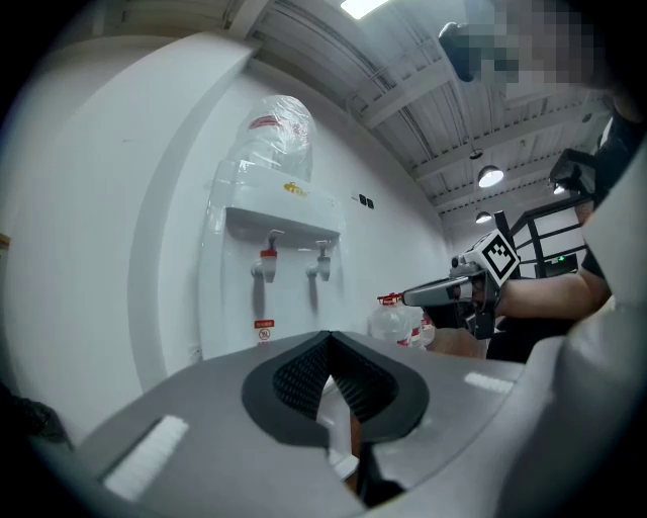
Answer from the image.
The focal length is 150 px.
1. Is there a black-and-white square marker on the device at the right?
Yes, there is.
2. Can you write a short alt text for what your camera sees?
A wide-angle view past a gripper toward a white water dispenser against a wall, with a person holding a device at the right.
3. depth from camera for the point at x=188, y=262
Tell me briefly.
About 0.466 metres from the camera.
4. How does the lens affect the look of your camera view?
The wide-angle lens bends straight lines into curves and leaves the corners of the image dark.
